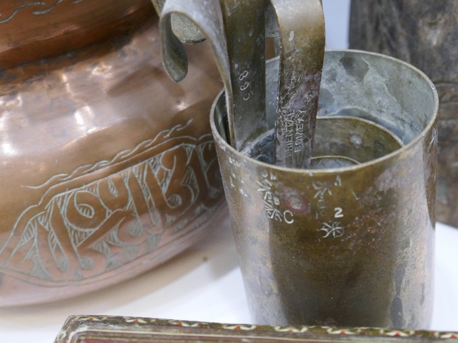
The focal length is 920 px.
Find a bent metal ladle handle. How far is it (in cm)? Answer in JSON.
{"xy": [297, 69], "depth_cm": 34.6}
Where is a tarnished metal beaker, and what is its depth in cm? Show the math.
Location: (342, 207)
Endpoints: (313, 323), (377, 54)
Size in the image = sqrt((377 - 313)^2 + (323 - 54)^2) = 277 px
Physical size ≈ 10.4 cm
Distance from the camera = focal length * physical size / size in the image = 920 * 10.4 / 277 = 34.5 cm
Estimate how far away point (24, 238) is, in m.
0.374
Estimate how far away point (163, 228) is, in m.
0.401
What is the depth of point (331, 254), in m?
0.337
